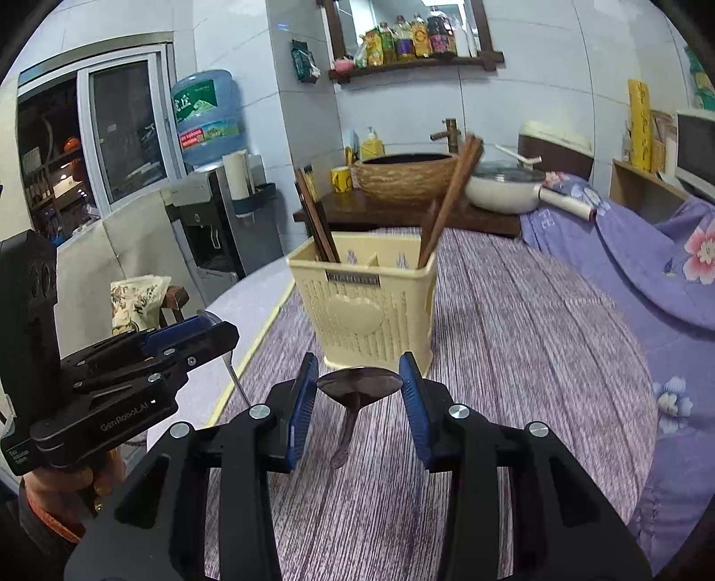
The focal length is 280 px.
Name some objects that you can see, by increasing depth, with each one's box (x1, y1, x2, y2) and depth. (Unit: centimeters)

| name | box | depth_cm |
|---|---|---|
| brown wooden chopstick | [418, 133, 483, 269] | 19.0 |
| brown wooden chopstick | [418, 134, 473, 269] | 24.1 |
| brown wooden chopstick | [419, 198, 441, 257] | 24.8 |
| cream plastic utensil holder | [287, 233, 437, 375] | 25.4 |
| brown wooden chopstick | [294, 168, 339, 262] | 30.6 |
| purple floral cloth | [543, 172, 610, 215] | 56.8 |
| white electric cooking pot | [465, 147, 595, 221] | 64.5 |
| blue water jug | [171, 70, 247, 166] | 77.4 |
| brown faucet | [430, 118, 461, 154] | 91.8 |
| yellow soap bottle | [360, 127, 385, 161] | 111.9 |
| yellow mug | [331, 166, 353, 193] | 115.4 |

